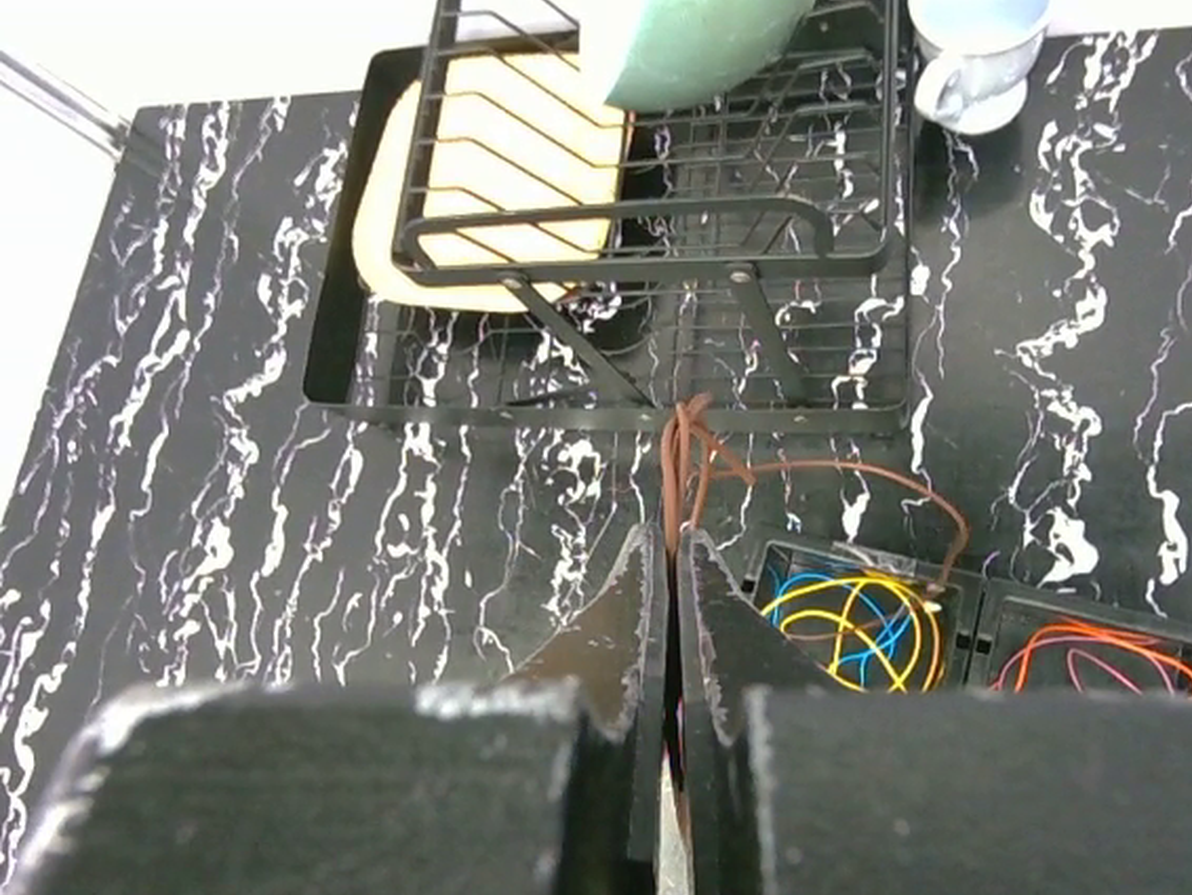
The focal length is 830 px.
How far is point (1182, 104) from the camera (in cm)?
52.7
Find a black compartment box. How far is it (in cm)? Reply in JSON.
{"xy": [792, 550], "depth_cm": 45.4}
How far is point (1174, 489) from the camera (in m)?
0.469
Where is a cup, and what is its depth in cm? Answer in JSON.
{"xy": [980, 13], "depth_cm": 49.5}
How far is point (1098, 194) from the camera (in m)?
0.525
